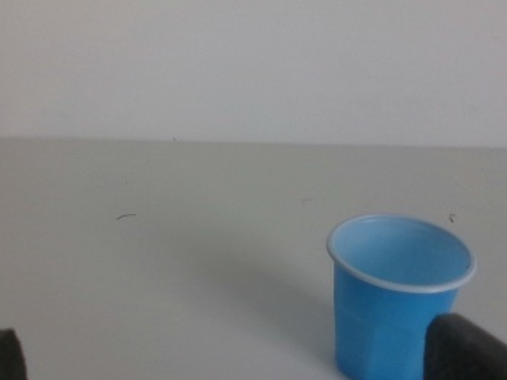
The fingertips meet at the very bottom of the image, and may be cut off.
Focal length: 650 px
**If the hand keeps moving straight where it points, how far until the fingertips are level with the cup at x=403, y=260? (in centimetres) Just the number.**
22.4

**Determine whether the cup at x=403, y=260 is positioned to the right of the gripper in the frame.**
yes

